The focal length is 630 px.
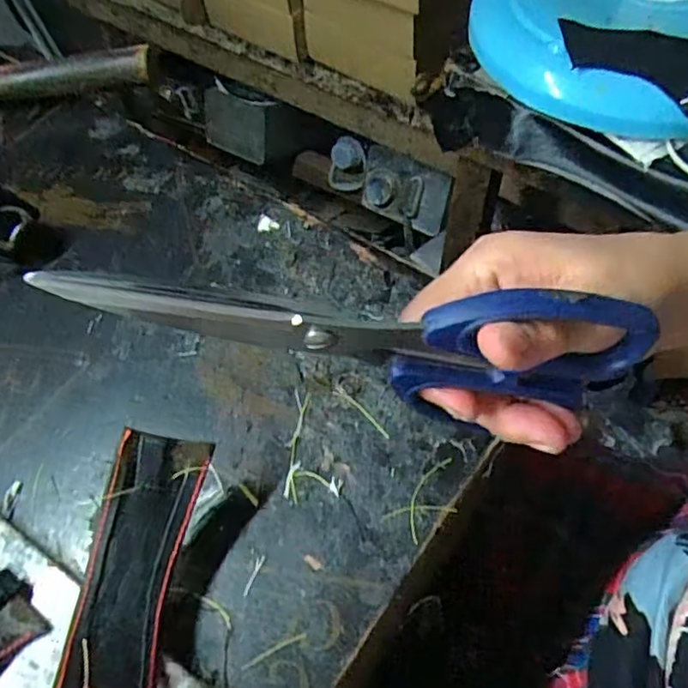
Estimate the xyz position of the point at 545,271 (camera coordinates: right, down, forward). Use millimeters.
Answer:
(71, -26, 222)

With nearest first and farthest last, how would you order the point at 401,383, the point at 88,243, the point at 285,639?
the point at 401,383 → the point at 285,639 → the point at 88,243

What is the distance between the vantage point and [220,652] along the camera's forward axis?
0.247 meters

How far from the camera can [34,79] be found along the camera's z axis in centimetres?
45.0

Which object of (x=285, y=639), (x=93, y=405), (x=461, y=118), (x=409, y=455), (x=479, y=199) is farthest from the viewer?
(x=479, y=199)

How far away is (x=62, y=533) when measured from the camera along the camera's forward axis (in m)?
0.279

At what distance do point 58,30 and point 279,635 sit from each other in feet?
6.583

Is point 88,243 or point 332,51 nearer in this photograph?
point 88,243

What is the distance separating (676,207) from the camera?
20.82 inches

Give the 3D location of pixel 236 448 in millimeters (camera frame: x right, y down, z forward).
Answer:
(-51, 49, 296)

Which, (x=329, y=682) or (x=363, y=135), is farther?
(x=363, y=135)

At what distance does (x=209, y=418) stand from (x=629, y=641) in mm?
221

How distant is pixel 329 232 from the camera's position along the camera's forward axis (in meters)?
0.368

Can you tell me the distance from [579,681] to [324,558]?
0.155 meters

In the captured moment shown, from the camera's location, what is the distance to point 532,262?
224 millimetres

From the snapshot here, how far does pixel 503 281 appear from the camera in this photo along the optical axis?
0.226 m

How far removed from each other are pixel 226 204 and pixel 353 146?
78.7 cm

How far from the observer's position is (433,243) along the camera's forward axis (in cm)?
92.4

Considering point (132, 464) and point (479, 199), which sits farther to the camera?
point (479, 199)

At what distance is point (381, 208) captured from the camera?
1028 mm

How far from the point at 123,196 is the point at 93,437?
0.174 metres

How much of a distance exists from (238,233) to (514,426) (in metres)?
0.215

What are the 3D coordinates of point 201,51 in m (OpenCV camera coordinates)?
(-0.264, -0.540, 1.159)
